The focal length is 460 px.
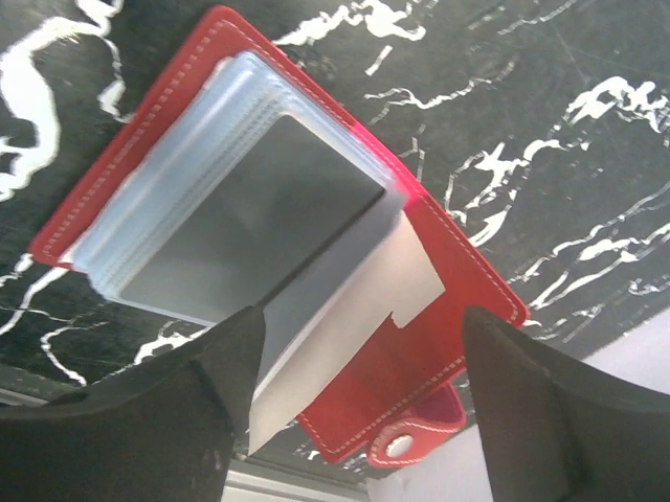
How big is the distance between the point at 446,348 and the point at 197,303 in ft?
0.338

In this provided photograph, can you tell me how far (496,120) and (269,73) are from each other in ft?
0.311

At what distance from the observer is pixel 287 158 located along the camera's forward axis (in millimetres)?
161

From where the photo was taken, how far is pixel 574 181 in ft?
0.702

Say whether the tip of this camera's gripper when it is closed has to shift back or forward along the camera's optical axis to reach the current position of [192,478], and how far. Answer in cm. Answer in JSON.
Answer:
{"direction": "back", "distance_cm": 6.0}

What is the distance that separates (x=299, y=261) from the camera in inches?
7.82

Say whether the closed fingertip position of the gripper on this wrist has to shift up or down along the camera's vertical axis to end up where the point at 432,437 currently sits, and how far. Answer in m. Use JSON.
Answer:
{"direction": "down", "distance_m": 0.049}

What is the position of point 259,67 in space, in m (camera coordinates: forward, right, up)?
(0.133, -0.022, 0.053)

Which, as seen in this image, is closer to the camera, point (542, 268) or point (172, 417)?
point (172, 417)

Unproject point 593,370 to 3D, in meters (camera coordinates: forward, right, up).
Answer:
(0.082, 0.049, -0.023)

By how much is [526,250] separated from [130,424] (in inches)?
8.67

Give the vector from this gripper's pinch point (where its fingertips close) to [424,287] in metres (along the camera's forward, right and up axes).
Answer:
(0.023, 0.031, 0.005)

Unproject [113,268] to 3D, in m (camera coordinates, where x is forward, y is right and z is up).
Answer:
(0.153, -0.072, -0.006)

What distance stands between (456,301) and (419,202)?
41mm

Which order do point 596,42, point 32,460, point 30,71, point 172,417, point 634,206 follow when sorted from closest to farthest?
point 32,460, point 172,417, point 30,71, point 596,42, point 634,206

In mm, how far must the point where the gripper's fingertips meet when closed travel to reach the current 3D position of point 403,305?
34

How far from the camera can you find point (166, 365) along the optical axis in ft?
0.312

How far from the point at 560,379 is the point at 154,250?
13.4 centimetres

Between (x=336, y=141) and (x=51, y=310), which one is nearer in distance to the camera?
(x=336, y=141)

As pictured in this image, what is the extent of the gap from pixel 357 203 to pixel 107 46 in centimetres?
9.9

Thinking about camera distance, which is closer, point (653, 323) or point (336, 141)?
point (336, 141)

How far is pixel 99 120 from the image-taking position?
14.1 cm

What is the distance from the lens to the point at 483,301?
166mm

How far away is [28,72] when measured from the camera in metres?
0.128

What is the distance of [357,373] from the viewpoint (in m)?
0.183

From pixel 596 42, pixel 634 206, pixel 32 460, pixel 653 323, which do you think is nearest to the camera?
pixel 32 460

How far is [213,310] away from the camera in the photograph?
200 mm
